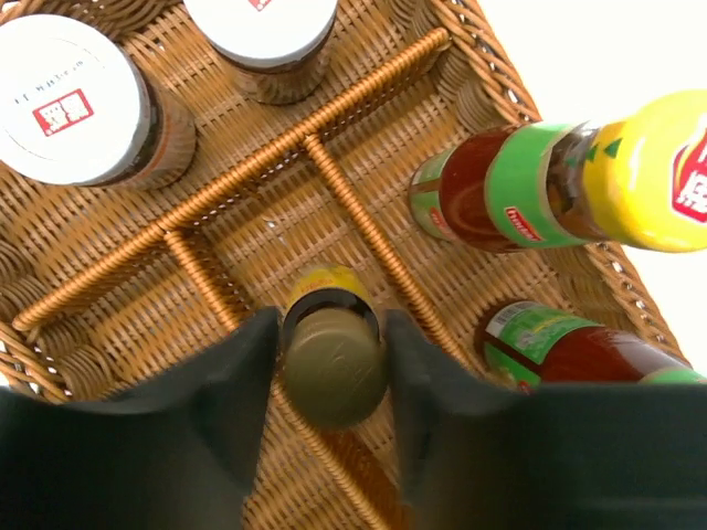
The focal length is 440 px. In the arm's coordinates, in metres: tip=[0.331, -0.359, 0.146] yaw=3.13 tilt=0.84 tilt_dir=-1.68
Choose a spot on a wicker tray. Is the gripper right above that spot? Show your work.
Wicker tray: at (301, 177)
Where the gripper would land: (329, 317)
Error right in the image: about -0.009 m
Error up in the image: about 0.067 m
Image right, in the arm's axes = (cos(yaw), sin(yaw)) = (cos(3.13), sin(3.13)) = (-1.000, 0.012)
Image up, in the arm's axes = (-sin(yaw), cos(yaw)) = (-0.012, -1.000)
Move = error right * image right + error up * image up = -0.009 * (-1.000, 0.012) + 0.067 * (-0.012, -1.000) = (0.008, -0.067) m
Target = tip + move = (0.331, -0.359) + (0.008, -0.067) = (0.339, -0.426) m
Length of the move = sqrt(0.008^2 + (-0.067)^2) = 0.067 m
Lined up (within 0.02 m)? 0.067 >= 0.02, so no
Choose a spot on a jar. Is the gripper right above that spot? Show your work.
Jar: at (86, 122)
Where the gripper would land: (329, 317)
Error right in the image: about -0.090 m
Error up in the image: about 0.072 m
Image right, in the arm's axes = (cos(yaw), sin(yaw)) = (cos(3.13), sin(3.13)) = (-1.000, 0.012)
Image up, in the arm's axes = (-sin(yaw), cos(yaw)) = (-0.012, -1.000)
Move = error right * image right + error up * image up = -0.090 * (-1.000, 0.012) + 0.072 * (-0.012, -1.000) = (0.089, -0.073) m
Target = tip + move = (0.331, -0.359) + (0.089, -0.073) = (0.420, -0.432) m
Length of the move = sqrt(0.089^2 + (-0.073)^2) = 0.115 m
Lined up (within 0.02 m)? 0.115 >= 0.02, so no
